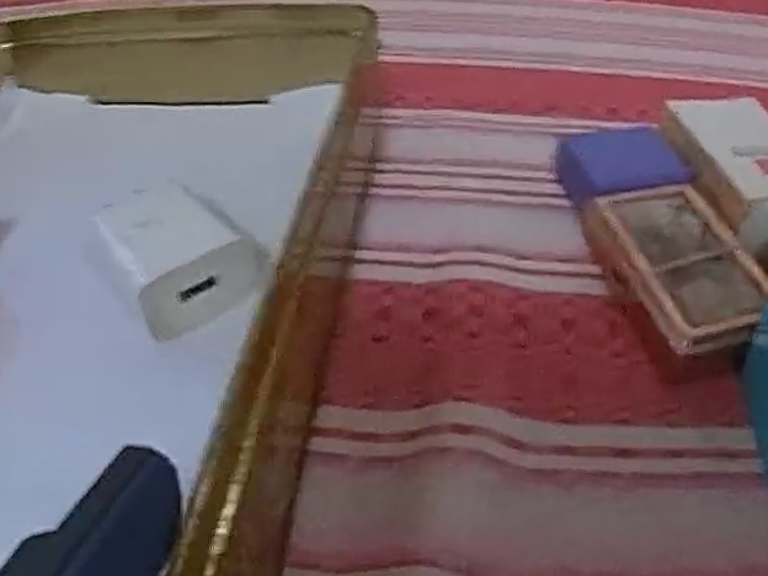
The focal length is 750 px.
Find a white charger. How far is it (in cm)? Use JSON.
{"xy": [179, 257], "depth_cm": 20.3}
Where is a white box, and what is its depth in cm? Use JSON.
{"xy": [745, 160], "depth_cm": 25.7}
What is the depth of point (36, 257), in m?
0.229
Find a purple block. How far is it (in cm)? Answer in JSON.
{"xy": [622, 160], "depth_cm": 26.6}
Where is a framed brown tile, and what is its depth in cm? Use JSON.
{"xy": [678, 270], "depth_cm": 22.1}
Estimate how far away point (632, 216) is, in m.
0.242
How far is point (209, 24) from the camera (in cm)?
30.4
